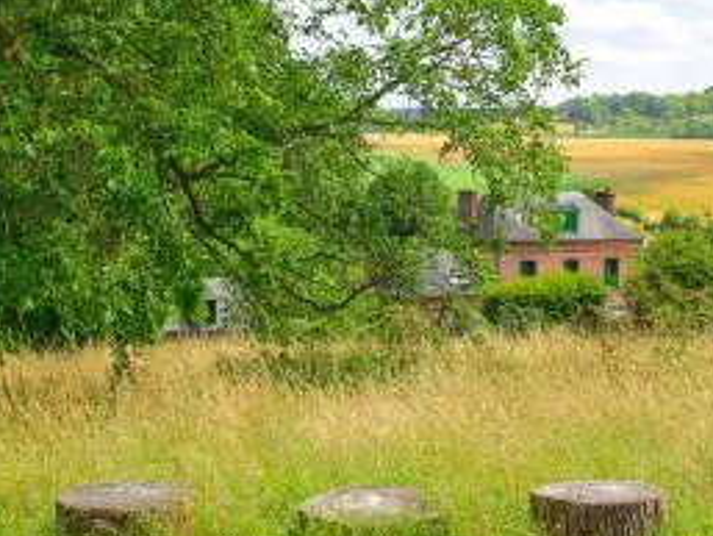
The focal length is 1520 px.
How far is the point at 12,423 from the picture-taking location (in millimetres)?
12796

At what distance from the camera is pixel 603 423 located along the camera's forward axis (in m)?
11.7

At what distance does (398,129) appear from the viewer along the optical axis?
59.3ft

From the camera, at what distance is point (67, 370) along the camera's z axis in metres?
17.1

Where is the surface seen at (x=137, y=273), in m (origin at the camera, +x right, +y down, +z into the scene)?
(-2.10, 0.06, 15.16)

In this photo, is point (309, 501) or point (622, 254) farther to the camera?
point (622, 254)

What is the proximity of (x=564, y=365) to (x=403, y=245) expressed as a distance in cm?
373

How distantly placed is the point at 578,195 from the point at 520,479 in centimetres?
5551

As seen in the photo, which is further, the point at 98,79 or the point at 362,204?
the point at 362,204

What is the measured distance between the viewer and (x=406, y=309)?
17.9 m

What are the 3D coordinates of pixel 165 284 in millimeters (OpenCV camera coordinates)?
(-1929, 180, 15942)

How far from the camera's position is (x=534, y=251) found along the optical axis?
64.3 metres

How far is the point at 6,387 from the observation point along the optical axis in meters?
14.5

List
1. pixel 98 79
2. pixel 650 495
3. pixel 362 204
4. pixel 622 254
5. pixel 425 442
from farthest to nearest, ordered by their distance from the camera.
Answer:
pixel 622 254 → pixel 362 204 → pixel 98 79 → pixel 425 442 → pixel 650 495

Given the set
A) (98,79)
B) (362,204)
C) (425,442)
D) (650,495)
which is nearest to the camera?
(650,495)

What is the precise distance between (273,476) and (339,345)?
6.49 m

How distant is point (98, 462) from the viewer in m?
11.6

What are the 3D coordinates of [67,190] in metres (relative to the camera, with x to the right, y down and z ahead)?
(-2.54, -0.68, 14.03)

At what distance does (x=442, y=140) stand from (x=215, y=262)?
10.1 ft

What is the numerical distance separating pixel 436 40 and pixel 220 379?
5319 mm

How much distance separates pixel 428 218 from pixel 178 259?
4240mm

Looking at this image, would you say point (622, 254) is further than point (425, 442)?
Yes

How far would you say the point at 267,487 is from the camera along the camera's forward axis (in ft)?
35.5
